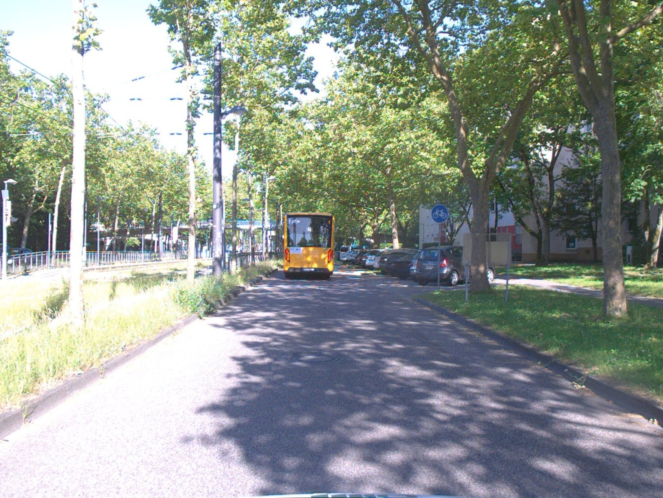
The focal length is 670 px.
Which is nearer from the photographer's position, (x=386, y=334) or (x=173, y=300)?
(x=386, y=334)

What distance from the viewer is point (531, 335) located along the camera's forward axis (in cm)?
1029

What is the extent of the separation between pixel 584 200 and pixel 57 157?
3700 centimetres

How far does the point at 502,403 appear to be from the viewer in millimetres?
6698

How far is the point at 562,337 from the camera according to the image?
950cm

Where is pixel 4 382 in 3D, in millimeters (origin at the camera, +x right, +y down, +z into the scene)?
(-2899, 1126, 5930)

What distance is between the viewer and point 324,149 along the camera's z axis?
4497 cm

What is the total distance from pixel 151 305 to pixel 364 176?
41958 mm

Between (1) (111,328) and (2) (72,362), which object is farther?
(1) (111,328)

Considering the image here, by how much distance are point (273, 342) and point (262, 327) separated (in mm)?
1915

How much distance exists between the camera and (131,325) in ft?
34.1

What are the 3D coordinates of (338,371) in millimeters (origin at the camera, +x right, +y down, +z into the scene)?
(88, 1449, 8322)

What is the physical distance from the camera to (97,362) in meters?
7.75

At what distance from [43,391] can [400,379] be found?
12.6 ft

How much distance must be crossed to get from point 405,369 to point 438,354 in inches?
48.8

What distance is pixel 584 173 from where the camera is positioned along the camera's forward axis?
44.5 meters

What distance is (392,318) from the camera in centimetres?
1455

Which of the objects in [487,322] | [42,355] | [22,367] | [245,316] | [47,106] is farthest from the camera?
[47,106]

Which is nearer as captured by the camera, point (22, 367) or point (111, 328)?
point (22, 367)

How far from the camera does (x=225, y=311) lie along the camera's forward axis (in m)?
15.5

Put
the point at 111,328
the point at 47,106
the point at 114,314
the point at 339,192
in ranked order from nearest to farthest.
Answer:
the point at 111,328, the point at 114,314, the point at 47,106, the point at 339,192

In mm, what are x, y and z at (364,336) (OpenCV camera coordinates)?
(561, 1428, 11471)

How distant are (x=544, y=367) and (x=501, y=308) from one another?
17.0 ft
